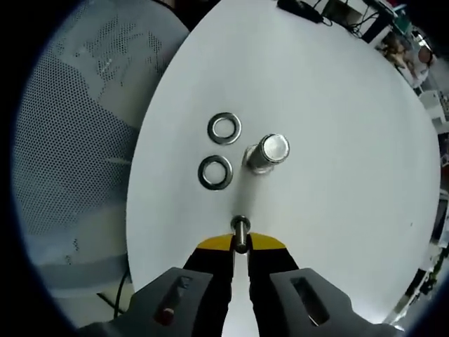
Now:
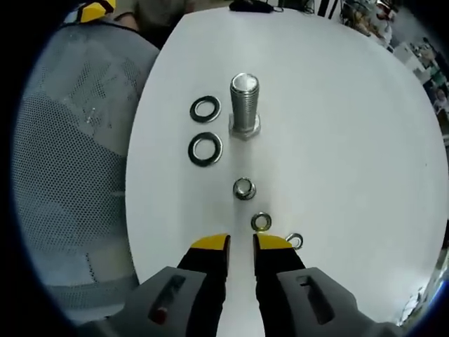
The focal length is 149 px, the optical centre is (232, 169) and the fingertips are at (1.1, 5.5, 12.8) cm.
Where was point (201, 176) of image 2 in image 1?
[205, 198]
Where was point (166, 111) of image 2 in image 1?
[183, 115]
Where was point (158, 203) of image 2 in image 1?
[160, 208]
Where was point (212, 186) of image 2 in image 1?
[213, 209]
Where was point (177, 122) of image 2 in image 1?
[192, 133]
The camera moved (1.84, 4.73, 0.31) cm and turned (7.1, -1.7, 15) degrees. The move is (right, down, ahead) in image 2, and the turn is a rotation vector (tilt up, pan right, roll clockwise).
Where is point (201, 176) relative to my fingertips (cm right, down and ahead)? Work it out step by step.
Same point in image 1: (205, 198)
Lens distortion: small
Corrected for the turn = (205, 198) rotated by (-7.1, 1.7, -15) degrees = (220, 223)
Shift in y = 223 - 176 = 47 px
Pixels from centre = 223 - 169 = 54 px
Depth = (focal length * move down - pixels from centre * move ahead) / shift = (149 * 4.73 - 54 * 0.31) / 47 = (704.77 - 16.74) / 47 = 688.03 / 47 = 14.6 cm
Right of the camera = (x - centre x) * depth / focal length = (201 - 232) * 14.6 / 149 = -3.0 cm
Down from the camera = (y - centre y) * depth / focal length = (176 - 169) * 14.6 / 149 = 0.7 cm
Offset = (right, down, depth) - fingertips = (-3.0, 0.7, 14.6) - (1.1, 5.5, 12.8) = (-4.1, -4.8, 1.8) cm
Between the fingers? no
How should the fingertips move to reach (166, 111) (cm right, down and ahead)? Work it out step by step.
Same point in image 1: (183, 115)
Lens distortion: too large to triangulate
Depth ≈ 16.4 cm
Right of the camera ≈ -8.3 cm
Down from the camera ≈ -7.3 cm
Offset = (right, down, depth) - fingertips = (-8.3, -7.3, 16.4) - (1.1, 5.5, 12.8) = (-9.4, -12.8, 3.6) cm
Between the fingers? no
